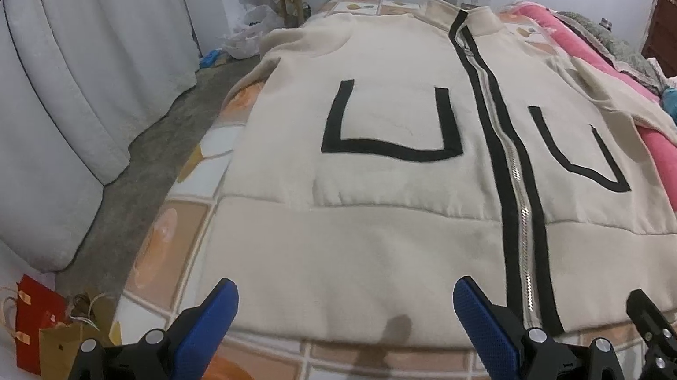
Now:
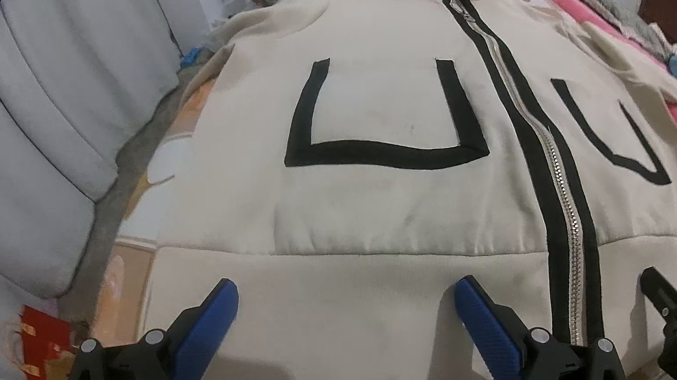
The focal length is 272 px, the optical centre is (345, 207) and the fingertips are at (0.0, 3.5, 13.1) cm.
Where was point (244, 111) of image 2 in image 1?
[288, 111]
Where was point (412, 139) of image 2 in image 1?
[410, 142]
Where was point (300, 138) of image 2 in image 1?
[332, 134]
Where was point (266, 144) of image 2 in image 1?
[305, 136]
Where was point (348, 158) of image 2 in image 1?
[366, 150]
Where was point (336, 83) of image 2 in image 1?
[359, 98]
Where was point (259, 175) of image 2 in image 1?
[300, 155]
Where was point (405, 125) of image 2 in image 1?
[407, 132]
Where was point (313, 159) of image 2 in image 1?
[341, 149]
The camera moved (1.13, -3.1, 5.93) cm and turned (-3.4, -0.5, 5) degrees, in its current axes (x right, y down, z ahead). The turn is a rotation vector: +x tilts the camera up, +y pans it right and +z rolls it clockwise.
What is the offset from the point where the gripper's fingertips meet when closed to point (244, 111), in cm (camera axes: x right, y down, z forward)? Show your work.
Same point in image 1: (288, 111)
Lens distortion: too large to triangulate
Depth by eye ≈ 16.8 cm
Right of the camera ≈ -6.9 cm
Down from the camera ≈ -6.5 cm
From the fingertips = (right, down, depth) − fingertips = (-6.9, -6.5, 16.8) − (0.0, 3.5, 13.1) = (-6.9, -10.0, 3.7) cm
Is that point where the fingertips would close? no
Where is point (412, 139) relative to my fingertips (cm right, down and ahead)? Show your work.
Same point in image 1: (410, 142)
Lens distortion: too large to triangulate
Depth by eye ≈ 14.4 cm
Right of the camera ≈ 3.7 cm
Down from the camera ≈ -3.7 cm
From the fingertips = (right, down, depth) − fingertips = (3.7, -3.7, 14.4) − (0.0, 3.5, 13.1) = (3.7, -7.2, 1.3) cm
Is that point where the fingertips would close? no
